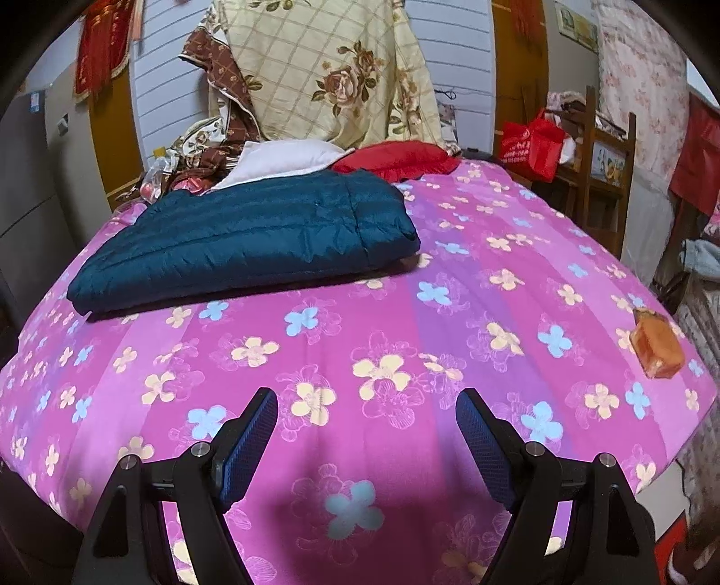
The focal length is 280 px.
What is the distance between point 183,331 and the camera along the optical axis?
27.0 centimetres

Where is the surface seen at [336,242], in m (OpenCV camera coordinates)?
(-0.028, -0.082, 0.286)

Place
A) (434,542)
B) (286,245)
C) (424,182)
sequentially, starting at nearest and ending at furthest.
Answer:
(434,542) → (286,245) → (424,182)

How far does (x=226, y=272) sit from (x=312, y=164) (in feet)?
1.838

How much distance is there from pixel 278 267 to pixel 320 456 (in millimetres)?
198

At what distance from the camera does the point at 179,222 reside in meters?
0.311

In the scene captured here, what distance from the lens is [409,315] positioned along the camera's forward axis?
0.270 metres

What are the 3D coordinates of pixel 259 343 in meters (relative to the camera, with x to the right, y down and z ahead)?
(-0.099, 0.023, 0.252)

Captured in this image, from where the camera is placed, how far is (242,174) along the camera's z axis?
2.259ft

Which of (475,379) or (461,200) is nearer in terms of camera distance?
(475,379)

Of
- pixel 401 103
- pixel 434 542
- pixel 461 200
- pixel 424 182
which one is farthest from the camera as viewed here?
pixel 401 103

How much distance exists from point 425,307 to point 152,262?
1.087 ft

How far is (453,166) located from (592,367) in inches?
28.29

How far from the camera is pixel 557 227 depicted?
449 millimetres

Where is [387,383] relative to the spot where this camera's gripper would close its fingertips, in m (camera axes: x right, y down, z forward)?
(0.018, 0.013, 0.083)

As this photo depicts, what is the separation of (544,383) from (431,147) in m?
0.780

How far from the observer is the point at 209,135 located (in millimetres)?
806

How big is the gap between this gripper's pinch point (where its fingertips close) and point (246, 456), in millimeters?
66

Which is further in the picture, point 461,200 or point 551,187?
point 551,187

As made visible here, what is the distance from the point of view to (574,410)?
0.172m

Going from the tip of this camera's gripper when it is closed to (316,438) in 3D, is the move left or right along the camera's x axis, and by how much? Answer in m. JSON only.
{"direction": "left", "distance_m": 0.034}

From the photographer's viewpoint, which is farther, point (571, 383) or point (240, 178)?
point (240, 178)

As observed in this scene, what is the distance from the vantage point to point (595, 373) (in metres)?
0.195

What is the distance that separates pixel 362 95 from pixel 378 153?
46.8cm

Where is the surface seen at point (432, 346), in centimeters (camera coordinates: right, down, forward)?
(6.1, 2.4, 23.8)

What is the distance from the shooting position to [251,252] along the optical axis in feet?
0.908

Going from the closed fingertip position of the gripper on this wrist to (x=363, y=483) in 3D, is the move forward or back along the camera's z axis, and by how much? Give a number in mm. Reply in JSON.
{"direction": "forward", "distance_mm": 26}
